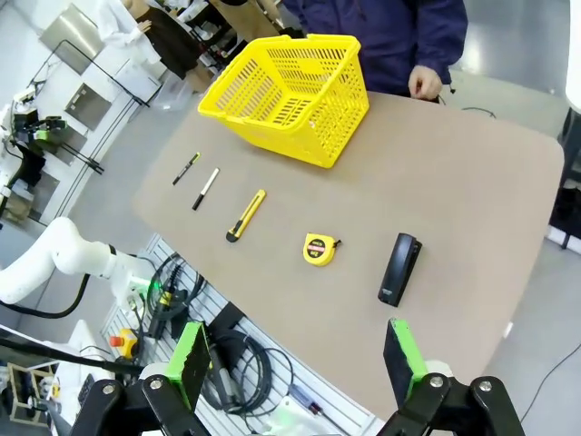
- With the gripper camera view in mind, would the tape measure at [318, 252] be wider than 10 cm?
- no
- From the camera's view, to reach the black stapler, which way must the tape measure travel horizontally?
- right
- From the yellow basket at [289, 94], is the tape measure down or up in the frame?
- down
